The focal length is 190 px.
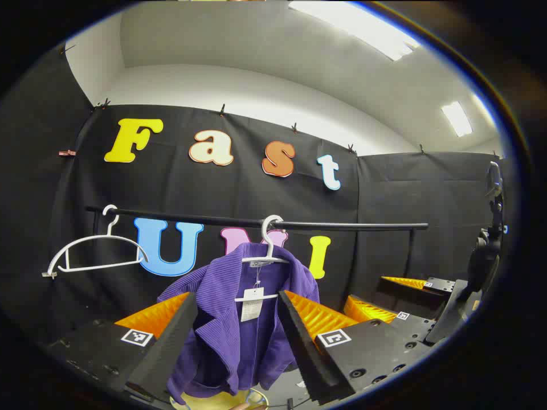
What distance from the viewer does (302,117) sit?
144.6cm

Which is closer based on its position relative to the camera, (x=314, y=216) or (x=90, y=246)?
(x=90, y=246)

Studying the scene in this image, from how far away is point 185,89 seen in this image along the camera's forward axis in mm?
1024

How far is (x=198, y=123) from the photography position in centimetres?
89.9

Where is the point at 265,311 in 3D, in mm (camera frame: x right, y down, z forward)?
(-6, 262, 333)

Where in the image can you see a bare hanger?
(97, 250)

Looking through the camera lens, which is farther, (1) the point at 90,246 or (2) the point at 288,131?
(2) the point at 288,131

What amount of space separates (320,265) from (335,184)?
56.8cm

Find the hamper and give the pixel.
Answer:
(216, 401)

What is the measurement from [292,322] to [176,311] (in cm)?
7.9

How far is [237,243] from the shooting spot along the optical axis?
814 millimetres

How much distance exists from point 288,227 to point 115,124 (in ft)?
3.758

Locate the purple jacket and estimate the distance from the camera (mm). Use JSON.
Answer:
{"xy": [233, 319], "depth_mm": 248}

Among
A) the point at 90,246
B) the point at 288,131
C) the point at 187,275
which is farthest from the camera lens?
the point at 288,131

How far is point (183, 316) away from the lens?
0.091 meters

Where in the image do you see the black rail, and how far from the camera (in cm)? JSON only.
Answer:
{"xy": [330, 225], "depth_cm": 34.7}

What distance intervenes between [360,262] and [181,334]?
1.208m

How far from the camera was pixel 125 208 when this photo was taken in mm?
625

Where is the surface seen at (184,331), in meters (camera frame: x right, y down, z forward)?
(-0.054, 0.098, 0.083)

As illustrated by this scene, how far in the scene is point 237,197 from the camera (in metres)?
0.894

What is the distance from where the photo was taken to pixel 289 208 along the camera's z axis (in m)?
0.984

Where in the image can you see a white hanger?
(264, 230)
